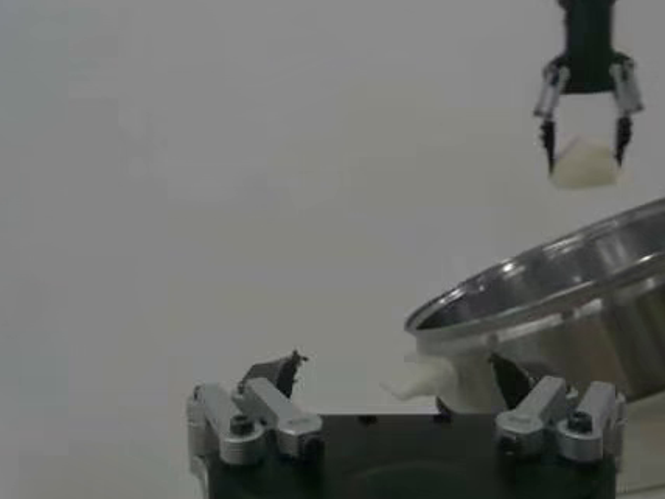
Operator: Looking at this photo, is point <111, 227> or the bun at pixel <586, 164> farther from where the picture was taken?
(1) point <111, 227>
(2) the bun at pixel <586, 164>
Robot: (1)
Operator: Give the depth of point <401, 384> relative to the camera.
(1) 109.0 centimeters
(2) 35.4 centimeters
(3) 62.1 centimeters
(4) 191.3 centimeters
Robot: (2)
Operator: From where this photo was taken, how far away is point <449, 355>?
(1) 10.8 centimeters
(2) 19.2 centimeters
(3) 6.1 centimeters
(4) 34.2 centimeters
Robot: (4)
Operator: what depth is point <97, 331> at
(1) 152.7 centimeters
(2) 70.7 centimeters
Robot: (2)
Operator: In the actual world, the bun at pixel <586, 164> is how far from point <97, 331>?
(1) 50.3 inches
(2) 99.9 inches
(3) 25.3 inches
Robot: (3)
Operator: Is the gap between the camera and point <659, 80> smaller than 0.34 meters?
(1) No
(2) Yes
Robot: (1)
